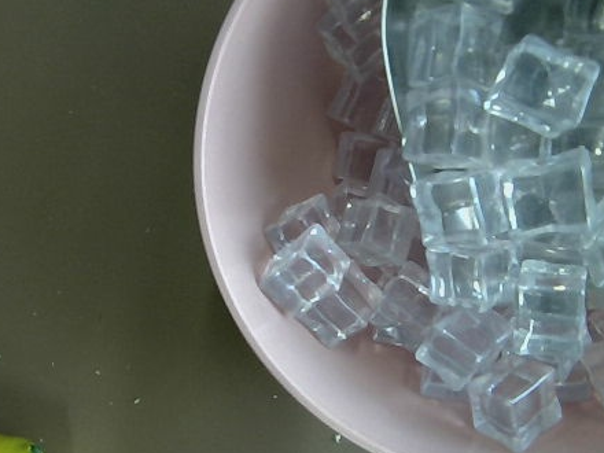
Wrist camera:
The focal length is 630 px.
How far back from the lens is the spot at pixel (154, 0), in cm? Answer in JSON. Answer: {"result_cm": 29.9}
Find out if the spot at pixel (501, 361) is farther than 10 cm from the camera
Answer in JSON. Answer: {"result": true}
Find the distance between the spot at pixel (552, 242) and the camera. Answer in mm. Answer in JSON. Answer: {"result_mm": 202}
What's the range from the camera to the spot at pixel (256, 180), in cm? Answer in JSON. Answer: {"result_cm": 23.9}
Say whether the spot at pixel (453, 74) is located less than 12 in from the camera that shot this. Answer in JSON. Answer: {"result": true}
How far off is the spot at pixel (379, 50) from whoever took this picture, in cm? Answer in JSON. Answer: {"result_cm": 23.3}
